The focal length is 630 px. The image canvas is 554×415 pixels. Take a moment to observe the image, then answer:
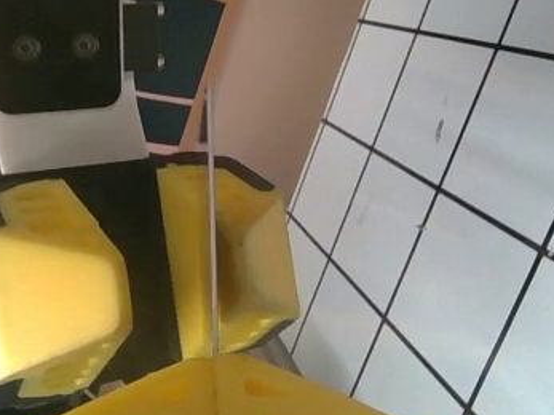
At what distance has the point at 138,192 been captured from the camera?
7.53 inches

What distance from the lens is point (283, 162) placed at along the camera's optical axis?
693mm

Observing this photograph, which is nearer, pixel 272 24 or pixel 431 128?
pixel 431 128

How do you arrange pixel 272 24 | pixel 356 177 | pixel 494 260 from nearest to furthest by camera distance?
pixel 494 260 < pixel 356 177 < pixel 272 24

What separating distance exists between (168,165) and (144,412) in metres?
0.12

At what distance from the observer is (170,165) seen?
0.18 metres

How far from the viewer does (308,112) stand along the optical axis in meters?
0.66

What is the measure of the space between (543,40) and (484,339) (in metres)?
0.18

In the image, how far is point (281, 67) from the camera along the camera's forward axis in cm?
65.8

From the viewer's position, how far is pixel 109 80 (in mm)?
195

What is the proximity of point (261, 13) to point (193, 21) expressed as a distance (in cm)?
7.0

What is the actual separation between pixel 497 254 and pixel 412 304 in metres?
0.08

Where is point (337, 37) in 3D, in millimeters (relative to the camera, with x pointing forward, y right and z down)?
(637, 61, -172)

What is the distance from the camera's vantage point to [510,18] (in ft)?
1.36

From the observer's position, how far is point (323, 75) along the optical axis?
2.131 feet

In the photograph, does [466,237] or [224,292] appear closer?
[224,292]

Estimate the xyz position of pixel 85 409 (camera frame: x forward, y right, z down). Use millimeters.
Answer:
(74, -23, 24)

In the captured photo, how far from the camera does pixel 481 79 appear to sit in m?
0.42

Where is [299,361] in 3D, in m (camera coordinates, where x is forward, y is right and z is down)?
(0.566, 0.018, 0.133)

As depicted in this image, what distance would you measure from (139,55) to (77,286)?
0.10 meters

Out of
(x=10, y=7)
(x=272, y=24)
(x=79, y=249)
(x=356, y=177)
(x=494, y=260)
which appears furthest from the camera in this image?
(x=272, y=24)

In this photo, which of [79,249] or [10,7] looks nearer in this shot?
[79,249]

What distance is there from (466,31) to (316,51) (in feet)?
0.77
